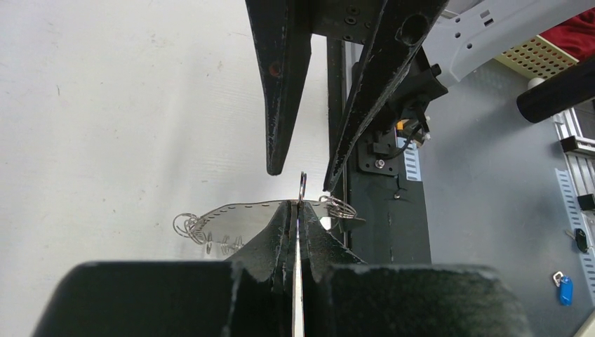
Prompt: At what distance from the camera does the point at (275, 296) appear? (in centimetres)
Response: 5 centimetres

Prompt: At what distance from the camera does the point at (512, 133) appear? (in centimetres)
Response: 60 centimetres

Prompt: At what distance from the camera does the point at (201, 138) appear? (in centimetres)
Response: 39 centimetres

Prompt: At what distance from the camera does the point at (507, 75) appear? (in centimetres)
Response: 67 centimetres

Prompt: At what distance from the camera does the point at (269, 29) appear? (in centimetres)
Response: 11 centimetres

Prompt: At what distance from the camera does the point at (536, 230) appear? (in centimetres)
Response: 54 centimetres

